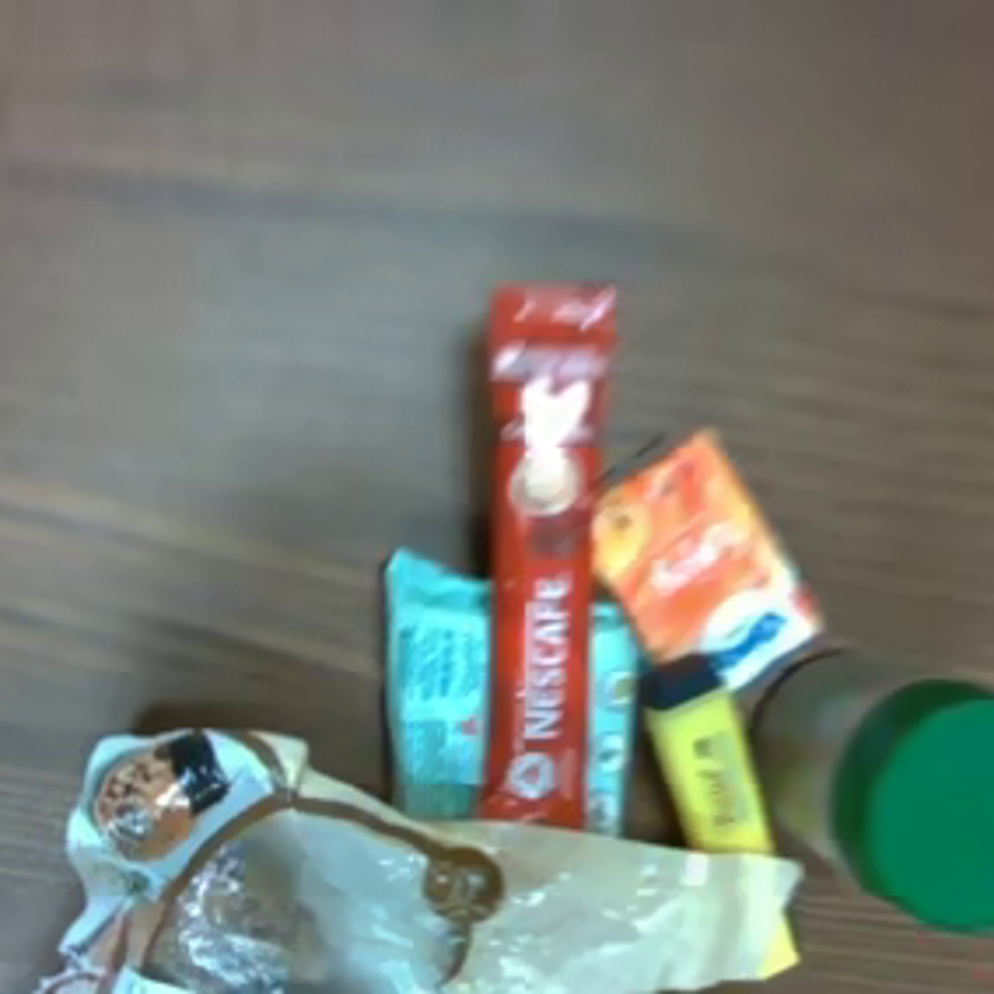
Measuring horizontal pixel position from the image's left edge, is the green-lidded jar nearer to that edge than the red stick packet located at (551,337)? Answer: No
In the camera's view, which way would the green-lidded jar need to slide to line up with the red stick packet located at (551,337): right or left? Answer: Left
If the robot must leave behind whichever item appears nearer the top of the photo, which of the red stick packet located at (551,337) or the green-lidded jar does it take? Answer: The green-lidded jar
